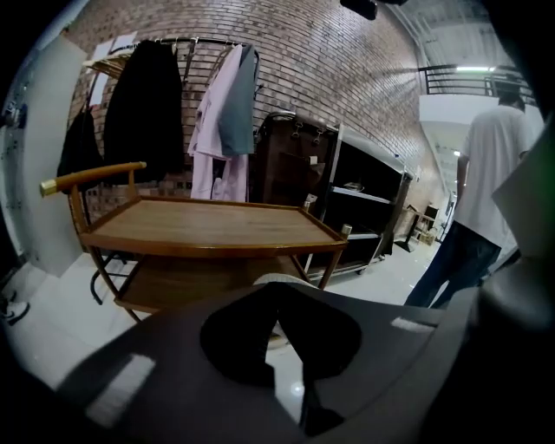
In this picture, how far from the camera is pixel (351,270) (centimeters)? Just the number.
114.4
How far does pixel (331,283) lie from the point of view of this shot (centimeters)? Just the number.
118.4
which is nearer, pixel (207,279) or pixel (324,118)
pixel (207,279)
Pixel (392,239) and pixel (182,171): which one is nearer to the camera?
pixel (182,171)
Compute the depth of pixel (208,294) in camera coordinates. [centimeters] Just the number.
35.6
